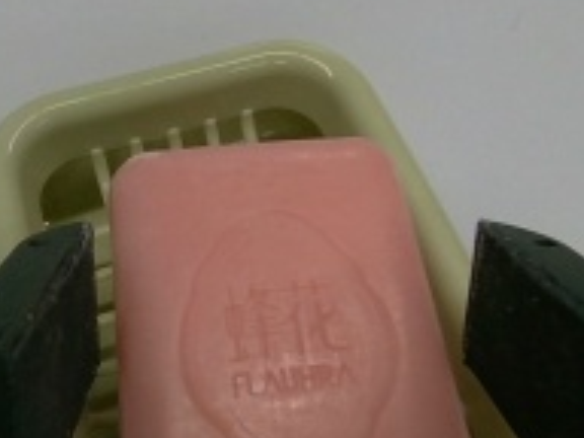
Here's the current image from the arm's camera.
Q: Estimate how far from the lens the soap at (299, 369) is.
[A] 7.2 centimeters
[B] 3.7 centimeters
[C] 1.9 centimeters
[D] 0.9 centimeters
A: A
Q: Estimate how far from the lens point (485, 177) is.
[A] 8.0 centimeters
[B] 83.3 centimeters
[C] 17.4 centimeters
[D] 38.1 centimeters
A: C
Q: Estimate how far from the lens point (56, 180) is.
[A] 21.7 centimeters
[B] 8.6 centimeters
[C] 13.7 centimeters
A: C
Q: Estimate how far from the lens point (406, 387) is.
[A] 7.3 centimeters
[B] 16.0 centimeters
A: A
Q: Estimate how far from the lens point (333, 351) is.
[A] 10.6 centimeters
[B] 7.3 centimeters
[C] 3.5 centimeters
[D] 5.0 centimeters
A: B
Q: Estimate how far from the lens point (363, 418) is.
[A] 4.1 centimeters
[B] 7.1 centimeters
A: B
